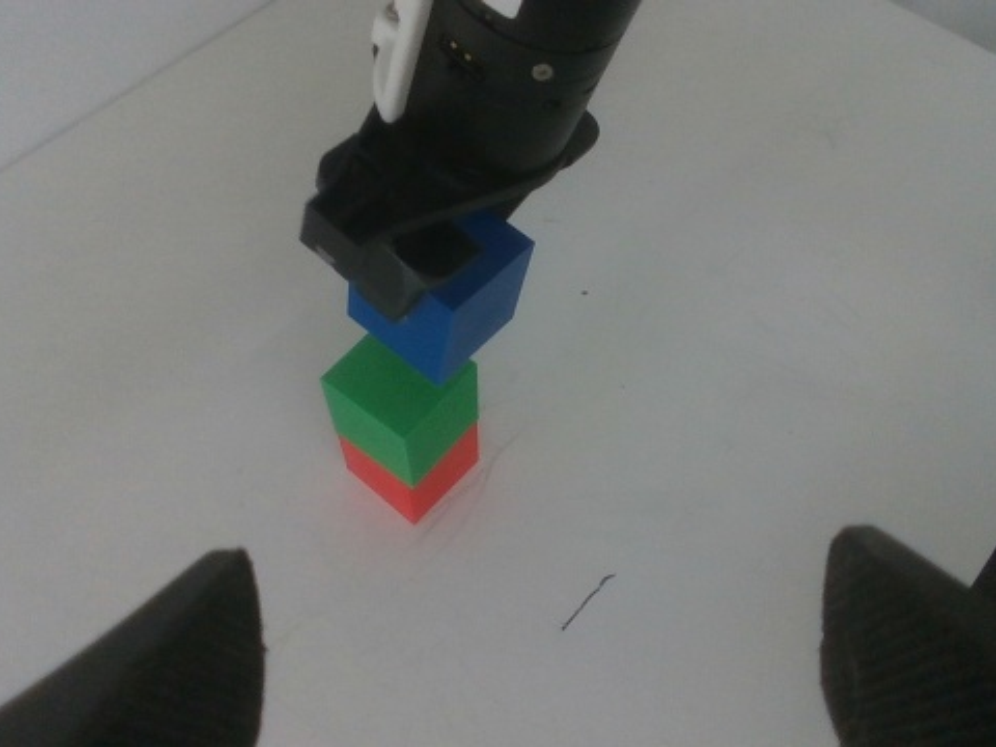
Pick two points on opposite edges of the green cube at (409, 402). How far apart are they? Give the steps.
Physical size ≈ 6.8 cm
Edges: (353, 347), (453, 444)
Size in pixels = √((453 - 353)² + (444 - 347)²) = 139 px
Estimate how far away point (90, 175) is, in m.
0.644
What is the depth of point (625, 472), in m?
0.512
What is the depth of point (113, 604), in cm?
47.9
